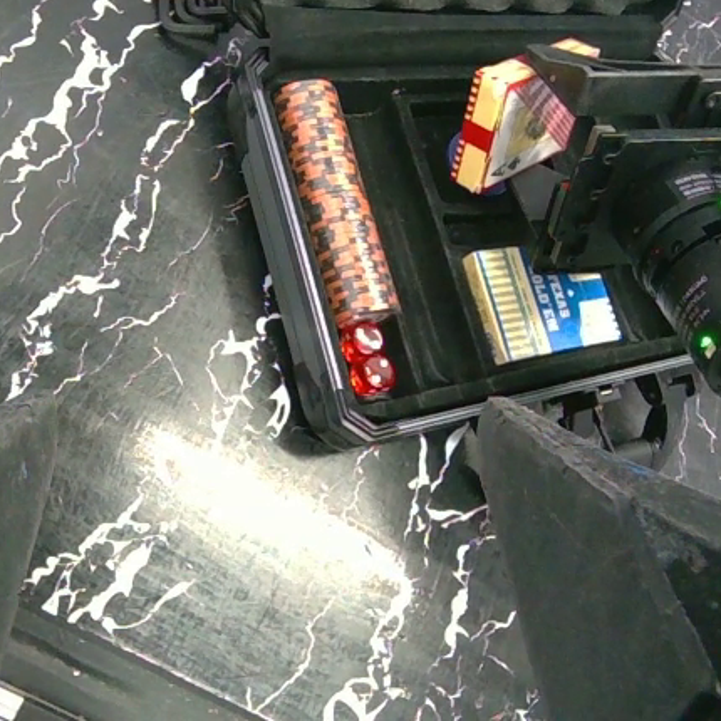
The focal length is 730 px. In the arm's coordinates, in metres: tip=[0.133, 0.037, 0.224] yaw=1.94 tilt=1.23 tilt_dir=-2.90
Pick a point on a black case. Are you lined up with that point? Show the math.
Black case: at (399, 59)
Spot straight below the gripper: (119, 504)
Gap right in the picture ≈ 0.136 m
Gap up in the picture ≈ 0.250 m
Picture right, in the arm's axes = (cos(yaw), sin(yaw)) = (cos(1.94), sin(1.94)) = (-0.361, 0.933)
Picture up, in the arm's axes = (-sin(yaw), cos(yaw)) = (-0.933, -0.361)
Move = gap right × picture right + gap up × picture up = 0.136 × (-0.361, 0.933) + 0.250 × (-0.933, -0.361) = (-0.282, 0.037) m
Target = tip + move = (0.133, 0.037) + (-0.282, 0.037) = (-0.149, 0.074) m
Length of the move = √((-0.282)² + 0.037²) = 0.284 m
Lined up (within 0.02 m)? 0.284 ≥ 0.02, so no
